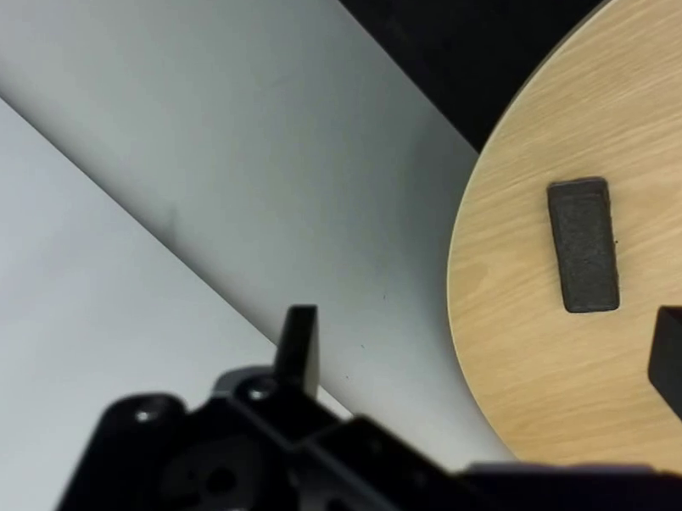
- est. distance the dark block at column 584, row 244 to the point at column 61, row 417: 44.9 centimeters.
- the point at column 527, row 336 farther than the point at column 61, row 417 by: 17.5 centimeters.
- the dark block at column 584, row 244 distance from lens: 54.4 centimeters.
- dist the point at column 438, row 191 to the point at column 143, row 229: 58.1 centimeters.
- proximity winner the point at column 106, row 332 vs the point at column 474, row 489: The point at column 474, row 489.
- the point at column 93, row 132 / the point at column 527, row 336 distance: 48.4 centimeters.
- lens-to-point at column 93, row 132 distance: 61.9 centimeters.
